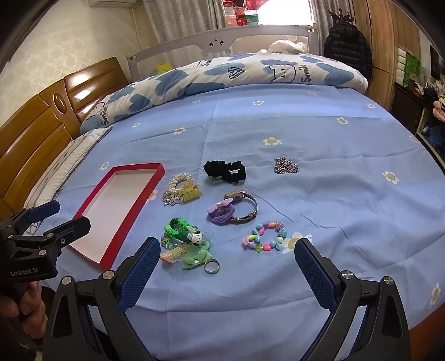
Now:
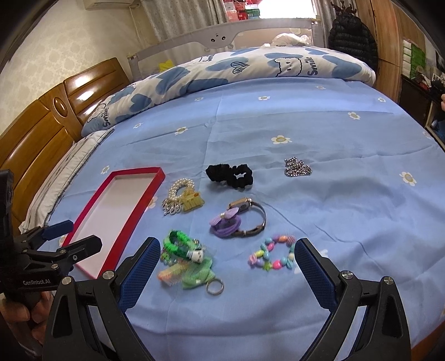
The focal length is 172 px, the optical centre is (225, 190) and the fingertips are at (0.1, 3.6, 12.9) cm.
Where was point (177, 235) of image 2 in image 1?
[177, 221]
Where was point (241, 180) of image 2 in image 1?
[235, 176]
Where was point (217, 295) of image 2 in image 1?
[214, 274]
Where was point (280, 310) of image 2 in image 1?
[271, 286]
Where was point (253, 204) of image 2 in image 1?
[245, 195]
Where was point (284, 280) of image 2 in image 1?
[274, 259]
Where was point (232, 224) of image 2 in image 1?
[227, 212]
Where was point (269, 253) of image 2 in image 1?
[260, 237]
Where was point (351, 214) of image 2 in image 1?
[334, 206]
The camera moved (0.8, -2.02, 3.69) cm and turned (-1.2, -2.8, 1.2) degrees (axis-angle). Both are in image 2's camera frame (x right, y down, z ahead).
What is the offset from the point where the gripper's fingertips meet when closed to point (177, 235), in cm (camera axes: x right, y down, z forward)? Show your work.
Same point in image 1: (177, 221)
Lens distortion: small
Without the rotation = (177, 221) rotated by (1.2, 2.8, -1.2) degrees = (187, 218)
Parallax in y = 218 - 235 = -17 px
Pixels from centre = 218 - 190 = 28 px
Depth = (focal length * move down - pixels from centre * move ahead) / parallax = (172 * (-2.02) - 28 * 3.69) / (-17) = (-347.44 - 103.32) / (-17) = -450.76 / (-17) = 26.5 cm
Right of the camera ~ -8.0 cm
Down from the camera ~ 7.3 cm
From the fingertips = (right, down, depth) - fingertips = (-8.0, 7.3, 26.5) - (0.1, 3.6, 12.9) = (-8.1, 3.7, 13.6) cm
Between the fingers? no
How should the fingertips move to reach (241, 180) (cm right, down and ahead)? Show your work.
Same point in image 1: (235, 176)
Lens distortion: small
Without the rotation = (235, 176) rotated by (1.2, 2.8, -1.2) degrees = (243, 172)
Parallax in y = 172 - 180 = -8 px, too small to triangulate
Depth ~ 31.1 cm
Right of the camera = (x - centre x) * depth / focal length = (241 - 225) * 31.1 / 172 = 2.9 cm
Down from the camera = (y - centre y) * depth / focal length = (180 - 190) * 31.1 / 172 = -1.8 cm
From the fingertips = (right, down, depth) - fingertips = (2.9, -1.8, 31.1) - (0.1, 3.6, 12.9) = (2.8, -5.4, 18.2) cm
Between the fingers? no
